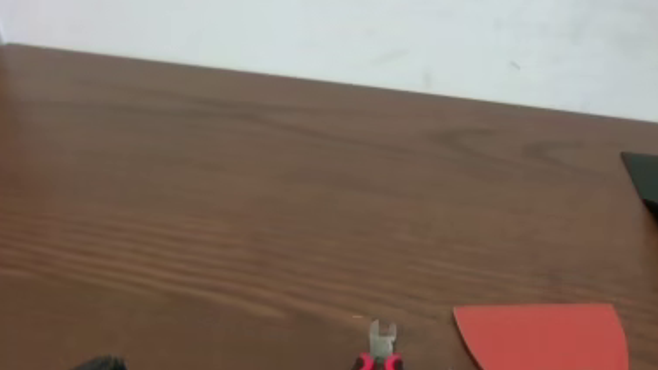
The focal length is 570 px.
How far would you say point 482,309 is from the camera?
322 mm

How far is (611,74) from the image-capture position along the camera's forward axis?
21.29 inches

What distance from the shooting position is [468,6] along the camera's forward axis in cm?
55.5

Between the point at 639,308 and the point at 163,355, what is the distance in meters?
0.285

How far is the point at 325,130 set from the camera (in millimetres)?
546

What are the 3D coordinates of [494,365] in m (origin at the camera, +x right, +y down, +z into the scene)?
(0.087, 0.095, 0.286)

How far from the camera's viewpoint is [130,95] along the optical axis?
614 mm

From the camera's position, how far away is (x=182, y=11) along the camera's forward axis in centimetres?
66.4

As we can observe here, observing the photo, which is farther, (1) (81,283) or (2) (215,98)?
(2) (215,98)

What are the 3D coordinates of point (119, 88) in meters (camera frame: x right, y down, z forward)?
(-0.215, -0.101, 0.632)

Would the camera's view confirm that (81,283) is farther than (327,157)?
No

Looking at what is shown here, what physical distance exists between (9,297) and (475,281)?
28.2 centimetres

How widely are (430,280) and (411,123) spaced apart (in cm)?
22.9

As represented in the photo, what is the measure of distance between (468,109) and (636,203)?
20.7 cm

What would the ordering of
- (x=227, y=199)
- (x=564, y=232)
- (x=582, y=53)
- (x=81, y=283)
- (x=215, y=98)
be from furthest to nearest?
(x=215, y=98), (x=582, y=53), (x=227, y=199), (x=564, y=232), (x=81, y=283)

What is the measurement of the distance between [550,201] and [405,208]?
0.390ft

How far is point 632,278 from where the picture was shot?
1.166 ft

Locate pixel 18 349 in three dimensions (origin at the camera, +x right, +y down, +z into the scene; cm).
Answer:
(-16.4, 8.8, 32.7)

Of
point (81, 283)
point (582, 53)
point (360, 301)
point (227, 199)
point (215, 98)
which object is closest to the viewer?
point (360, 301)

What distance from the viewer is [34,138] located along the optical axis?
53.6 centimetres

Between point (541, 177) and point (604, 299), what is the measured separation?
0.496 feet

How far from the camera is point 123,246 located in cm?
40.1

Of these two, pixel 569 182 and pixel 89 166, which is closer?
pixel 569 182
